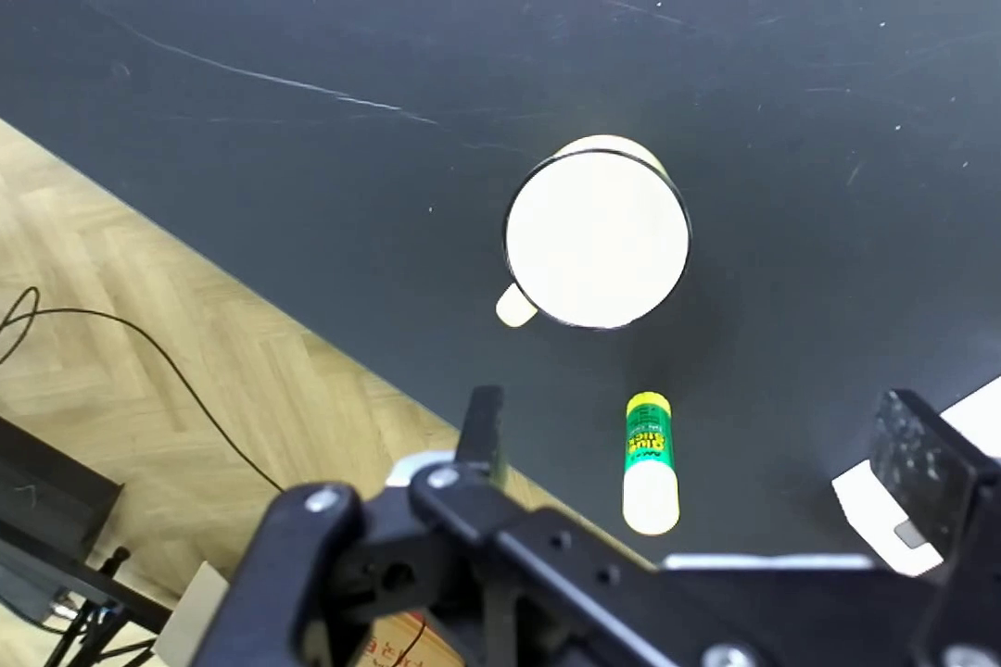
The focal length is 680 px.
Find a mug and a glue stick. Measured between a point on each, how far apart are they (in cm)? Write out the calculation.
Mug: pixel (597, 220), depth ≈ 33.5 cm
Glue stick: pixel (651, 480), depth ≈ 38.2 cm
Difference in the image plane ≈ 14.2 cm
Depth difference = 38.2 − 33.5 = 4.7 cm
Distance = √(difference in the image plane² + depth difference²) = √(14.2² + 4.7²) = 15.0 cm
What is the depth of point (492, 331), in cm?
46.0
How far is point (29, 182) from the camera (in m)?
1.231
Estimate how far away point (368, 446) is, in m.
1.397
